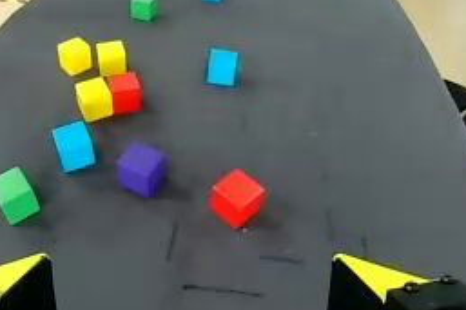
Query: what's the camera-frame offset from the purple cube near (140, 165) to the green cube near (15, 194) (left/right, up/down, forward/back)? Measure in mm. Roughly is fine. Positive means right and up and forward.
Result: (-96, -22, -35)
Query: Toward which side of the frame must the blue cube near (71, 138) be moved to get to the red cube near (236, 198)? Say left or right.
Result: right
Query: In the robot's view, is the red cube near (236, 198) narrower than 19mm?
Result: No.
Query: Is the purple cube near (140, 165) too wide to fit between the fingers when they open to 70mm?
Result: No.
Query: in the photo, does the blue cube near (71, 138) have to go down or up to get to the green cube near (15, 194)?
Result: down
Query: To bring the blue cube near (71, 138) over to the red cube near (236, 198), does the robot need to move it down or up in the image?
Result: down
